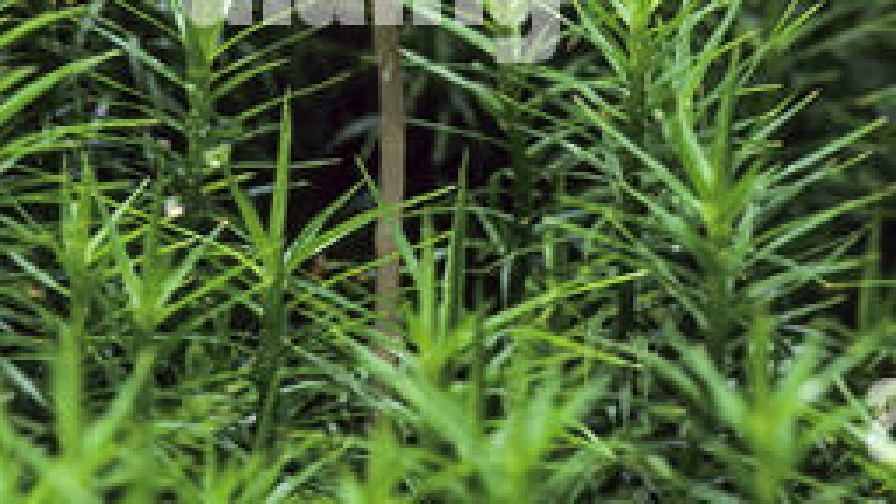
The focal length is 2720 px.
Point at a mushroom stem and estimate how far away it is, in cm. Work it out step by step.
Pixel: (390, 180)
Opposite edges: (390, 22), (390, 348)
Size in the image = 348 - 22 = 326 px
Real size ≈ 2.7 cm
Depth = focal length × real size / size in the image = 2720 × 2.7 / 326 = 22.5 cm
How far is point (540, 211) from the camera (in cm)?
23.4
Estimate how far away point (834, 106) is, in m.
0.262
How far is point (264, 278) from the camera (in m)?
0.214
